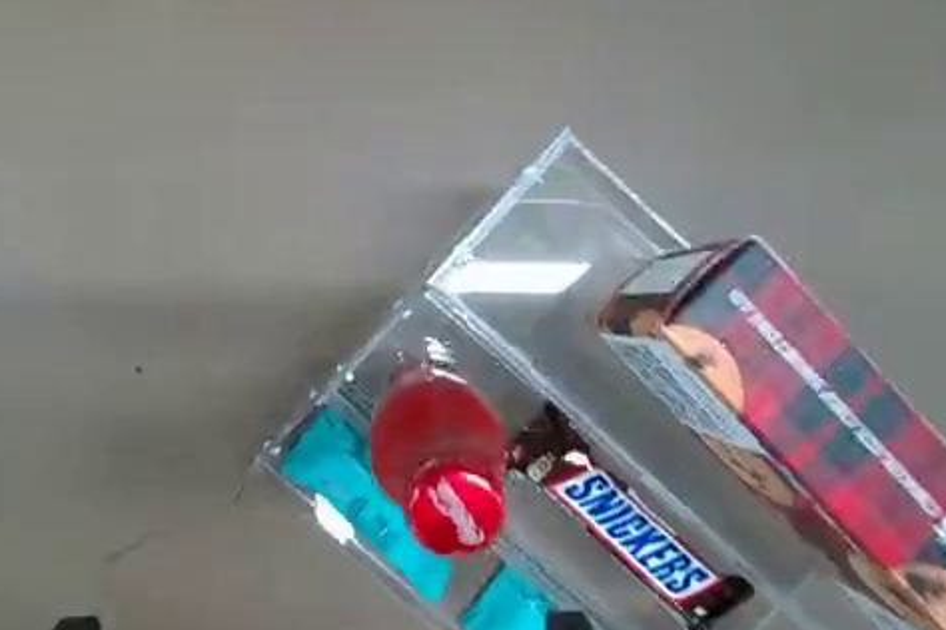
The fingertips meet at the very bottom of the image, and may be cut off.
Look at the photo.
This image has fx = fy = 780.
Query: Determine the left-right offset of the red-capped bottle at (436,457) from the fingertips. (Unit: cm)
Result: 2.6 centimeters right
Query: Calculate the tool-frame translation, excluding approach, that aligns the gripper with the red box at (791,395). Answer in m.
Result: 0.137 meters right, 0.031 meters up
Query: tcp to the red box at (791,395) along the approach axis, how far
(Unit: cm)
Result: approx. 8.7 centimeters
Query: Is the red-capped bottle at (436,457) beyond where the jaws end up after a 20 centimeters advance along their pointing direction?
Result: no
